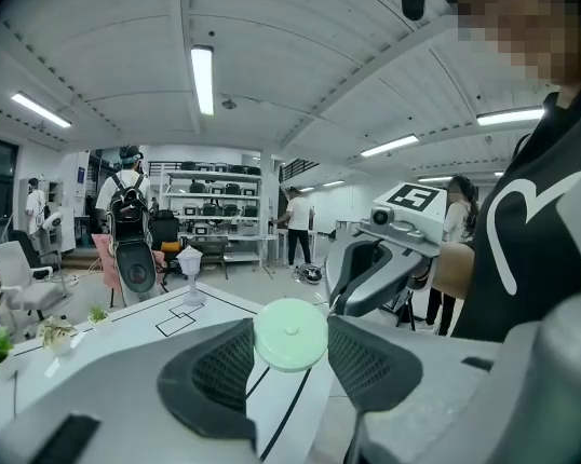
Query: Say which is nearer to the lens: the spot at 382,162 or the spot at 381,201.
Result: The spot at 381,201.
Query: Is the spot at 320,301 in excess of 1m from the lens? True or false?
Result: True.
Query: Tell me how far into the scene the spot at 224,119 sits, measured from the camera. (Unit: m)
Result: 2.67m.
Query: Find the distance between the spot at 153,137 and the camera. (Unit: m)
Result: 2.70m.
